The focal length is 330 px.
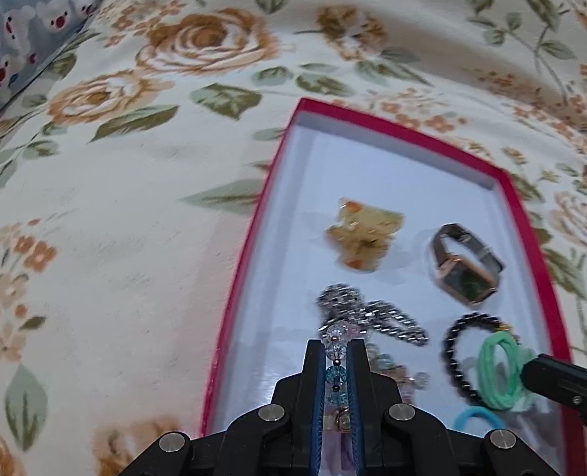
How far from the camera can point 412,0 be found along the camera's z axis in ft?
1.12

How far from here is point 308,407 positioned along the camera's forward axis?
81 millimetres

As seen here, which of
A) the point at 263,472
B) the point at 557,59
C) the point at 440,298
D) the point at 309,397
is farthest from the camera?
the point at 557,59

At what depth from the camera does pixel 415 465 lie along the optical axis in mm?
53

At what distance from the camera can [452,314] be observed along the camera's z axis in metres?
0.18

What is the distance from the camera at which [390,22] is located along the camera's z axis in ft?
1.19

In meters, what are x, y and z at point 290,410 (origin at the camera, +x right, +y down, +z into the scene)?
(-0.002, 0.048, 0.082)

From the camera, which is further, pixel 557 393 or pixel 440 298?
pixel 440 298

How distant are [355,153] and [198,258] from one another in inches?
6.23

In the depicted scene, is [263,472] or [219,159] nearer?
[263,472]

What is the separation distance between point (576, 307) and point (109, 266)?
37.0 cm

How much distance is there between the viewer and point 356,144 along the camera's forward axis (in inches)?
10.86

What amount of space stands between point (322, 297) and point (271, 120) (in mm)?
202

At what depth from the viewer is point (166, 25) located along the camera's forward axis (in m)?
0.35

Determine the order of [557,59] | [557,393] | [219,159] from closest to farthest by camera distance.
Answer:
1. [557,393]
2. [219,159]
3. [557,59]

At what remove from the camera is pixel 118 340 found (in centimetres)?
15.4

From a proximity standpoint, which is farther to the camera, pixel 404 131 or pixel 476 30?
pixel 476 30

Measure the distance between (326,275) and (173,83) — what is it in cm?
30.0

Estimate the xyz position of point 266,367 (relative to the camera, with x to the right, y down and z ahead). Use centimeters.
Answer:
(-1.4, 6.1, 14.6)

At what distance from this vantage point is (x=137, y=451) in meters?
0.12

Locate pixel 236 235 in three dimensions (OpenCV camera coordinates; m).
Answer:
(-0.035, -0.002, 0.201)

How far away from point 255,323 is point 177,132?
0.678ft

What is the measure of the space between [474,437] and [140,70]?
458 mm
